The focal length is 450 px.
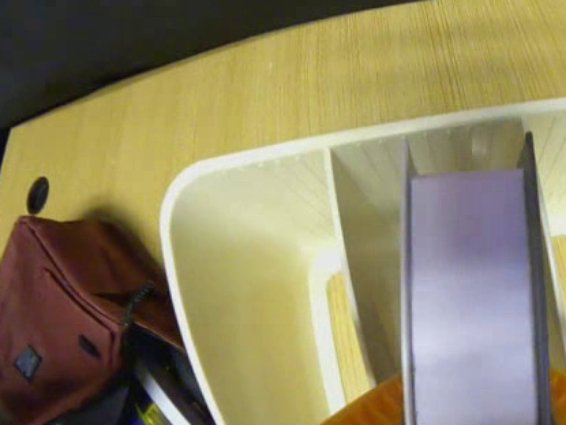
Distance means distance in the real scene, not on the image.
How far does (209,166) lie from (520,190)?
136 mm

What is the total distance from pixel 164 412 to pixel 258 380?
0.445 feet

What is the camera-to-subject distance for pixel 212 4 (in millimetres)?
371

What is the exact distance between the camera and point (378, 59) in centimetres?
39.3

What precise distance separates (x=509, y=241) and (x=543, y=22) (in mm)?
364

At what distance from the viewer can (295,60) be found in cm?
43.3

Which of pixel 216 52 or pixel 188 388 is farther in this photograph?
pixel 216 52

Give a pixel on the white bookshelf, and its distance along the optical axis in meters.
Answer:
[242, 293], 0.262 meters

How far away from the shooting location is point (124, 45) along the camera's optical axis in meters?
0.425

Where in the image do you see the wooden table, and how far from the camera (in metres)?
(460, 47), 0.362 metres

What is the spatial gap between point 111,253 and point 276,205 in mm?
220

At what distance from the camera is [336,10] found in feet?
1.331

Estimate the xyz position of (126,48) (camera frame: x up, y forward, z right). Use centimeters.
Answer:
(18.9, 43.2, -18.9)

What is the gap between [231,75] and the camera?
0.462 metres

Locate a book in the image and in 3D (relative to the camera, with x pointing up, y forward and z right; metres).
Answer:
(478, 373), at (-0.050, 0.101, 0.048)

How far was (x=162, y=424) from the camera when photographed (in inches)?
12.93

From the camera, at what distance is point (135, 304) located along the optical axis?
1.021ft

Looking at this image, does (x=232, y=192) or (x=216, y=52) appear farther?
(x=216, y=52)

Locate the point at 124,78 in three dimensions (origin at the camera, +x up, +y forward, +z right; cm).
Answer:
(18.1, 52.1, -22.0)

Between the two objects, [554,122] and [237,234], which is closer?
[554,122]

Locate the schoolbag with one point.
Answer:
(57,332)
